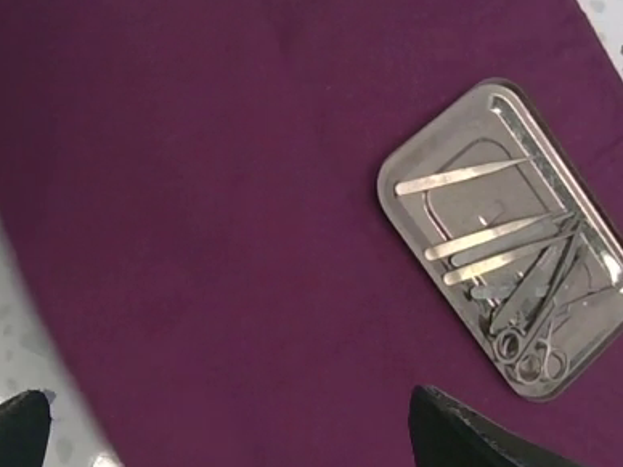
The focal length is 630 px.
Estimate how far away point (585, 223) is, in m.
0.541
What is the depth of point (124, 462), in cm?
44.7
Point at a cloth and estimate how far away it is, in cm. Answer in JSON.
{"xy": [195, 92], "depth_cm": 46.7}
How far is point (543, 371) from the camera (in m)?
0.524
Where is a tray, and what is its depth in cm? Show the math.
Pixel: (484, 196)
Edges: (432, 124), (599, 354)
Apparent span = sqrt((599 - 432)^2 + (354 - 124)^2) = 284 px
Real span: about 24.5 cm
Depth = focal length * real span / apparent span = 630 * 24.5 / 284 = 54.3 cm
